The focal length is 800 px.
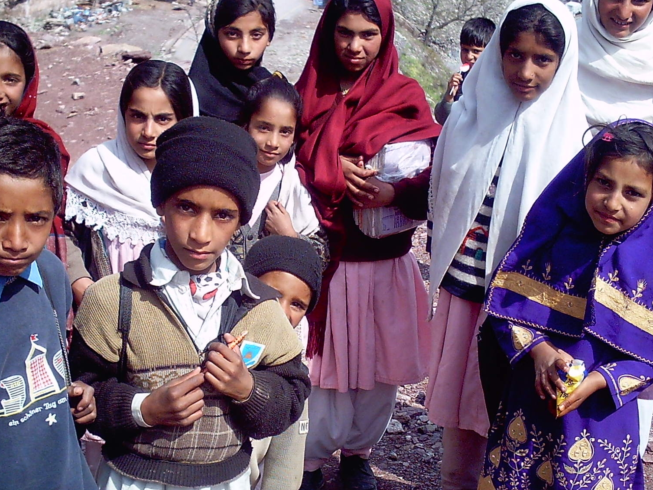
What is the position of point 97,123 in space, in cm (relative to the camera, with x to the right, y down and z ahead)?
(-258, -137, 889)

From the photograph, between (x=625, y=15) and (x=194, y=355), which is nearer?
(x=194, y=355)

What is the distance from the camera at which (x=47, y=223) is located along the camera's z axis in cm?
176

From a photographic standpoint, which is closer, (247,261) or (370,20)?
(247,261)

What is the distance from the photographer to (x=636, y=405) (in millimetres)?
2336

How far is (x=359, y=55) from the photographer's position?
9.35ft

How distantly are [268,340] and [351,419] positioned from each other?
54.1 inches

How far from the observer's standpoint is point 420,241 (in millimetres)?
6343

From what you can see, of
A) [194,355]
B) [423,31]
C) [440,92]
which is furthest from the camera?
[423,31]

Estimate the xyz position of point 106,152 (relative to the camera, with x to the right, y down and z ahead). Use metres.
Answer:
(-0.73, -0.31, 2.62)

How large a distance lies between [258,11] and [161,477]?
1823mm

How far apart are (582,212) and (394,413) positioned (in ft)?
6.62

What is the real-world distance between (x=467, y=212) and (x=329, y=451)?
1150 mm

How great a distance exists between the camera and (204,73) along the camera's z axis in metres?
3.09

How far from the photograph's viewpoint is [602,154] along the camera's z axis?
7.45 feet

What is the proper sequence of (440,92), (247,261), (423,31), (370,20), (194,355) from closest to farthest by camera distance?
(194,355), (247,261), (370,20), (440,92), (423,31)

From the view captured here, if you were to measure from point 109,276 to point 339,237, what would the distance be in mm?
1175

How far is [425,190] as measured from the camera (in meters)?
2.98

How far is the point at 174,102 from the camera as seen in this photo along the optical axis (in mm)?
2587

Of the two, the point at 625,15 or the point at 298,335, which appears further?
the point at 625,15

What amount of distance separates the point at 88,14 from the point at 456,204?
612 inches

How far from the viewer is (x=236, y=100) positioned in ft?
10.0

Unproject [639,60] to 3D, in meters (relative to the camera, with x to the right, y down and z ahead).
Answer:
(1.15, -0.68, 2.98)
